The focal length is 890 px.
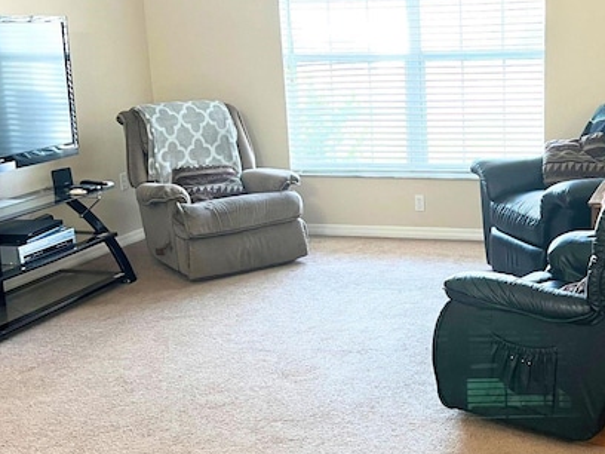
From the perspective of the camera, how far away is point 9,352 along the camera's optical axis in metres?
4.05

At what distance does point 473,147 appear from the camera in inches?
221

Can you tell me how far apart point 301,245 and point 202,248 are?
2.09ft

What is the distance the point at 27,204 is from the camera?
4.63m

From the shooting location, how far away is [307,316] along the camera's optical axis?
432cm

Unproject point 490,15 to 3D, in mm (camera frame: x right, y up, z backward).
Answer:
(1151, 1297, -5379)

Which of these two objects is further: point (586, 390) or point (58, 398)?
point (58, 398)

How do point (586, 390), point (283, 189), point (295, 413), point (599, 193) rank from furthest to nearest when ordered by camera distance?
point (283, 189), point (599, 193), point (295, 413), point (586, 390)

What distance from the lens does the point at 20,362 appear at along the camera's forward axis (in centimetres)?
392

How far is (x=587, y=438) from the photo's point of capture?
281 cm

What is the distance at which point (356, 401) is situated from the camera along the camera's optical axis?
332 cm

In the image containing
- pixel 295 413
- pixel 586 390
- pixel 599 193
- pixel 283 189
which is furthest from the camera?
pixel 283 189

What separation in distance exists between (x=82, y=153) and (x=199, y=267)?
1201mm

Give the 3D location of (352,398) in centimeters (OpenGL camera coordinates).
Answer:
(19, -64, -335)

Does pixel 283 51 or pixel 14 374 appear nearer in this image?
pixel 14 374

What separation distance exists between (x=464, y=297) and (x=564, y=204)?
1370mm

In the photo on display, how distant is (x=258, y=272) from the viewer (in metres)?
5.13

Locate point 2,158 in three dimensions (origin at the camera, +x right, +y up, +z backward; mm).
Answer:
(-1502, 346, -4456)

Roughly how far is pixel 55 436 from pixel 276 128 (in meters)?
3.21

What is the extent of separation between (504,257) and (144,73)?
2919 millimetres

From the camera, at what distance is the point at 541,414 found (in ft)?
9.41

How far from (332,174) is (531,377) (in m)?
3.28

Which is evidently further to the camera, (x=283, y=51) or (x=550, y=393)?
(x=283, y=51)
